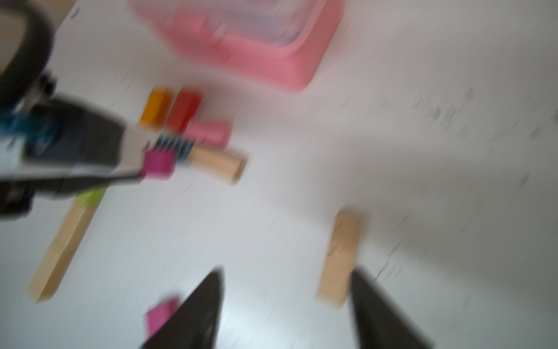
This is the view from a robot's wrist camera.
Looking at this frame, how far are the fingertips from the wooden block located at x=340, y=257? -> approx. 11.3 centimetres
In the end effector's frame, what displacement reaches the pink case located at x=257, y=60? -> 3.3 centimetres to the left; 9.4 centimetres up; 20.4 centimetres forward
